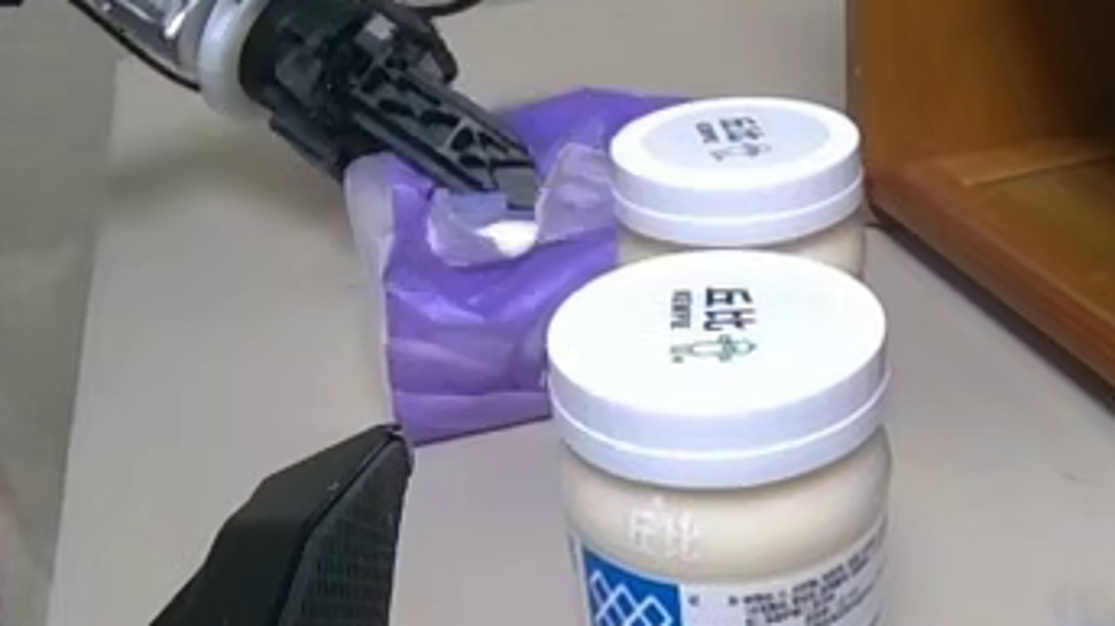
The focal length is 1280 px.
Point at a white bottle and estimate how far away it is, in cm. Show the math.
Pixel: (714, 377)
Opposite edges: (577, 548), (882, 537)
Span in pixels = √((882 - 577)² + (548 - 537)²) = 305 px
Actual span ≈ 5.1 cm
Distance from the camera = focal length · actual span / span in pixels = 1280 · 5.1 / 305 = 21.4 cm
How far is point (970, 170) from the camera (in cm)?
43.7
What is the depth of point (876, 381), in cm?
20.6
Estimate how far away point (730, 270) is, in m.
0.230
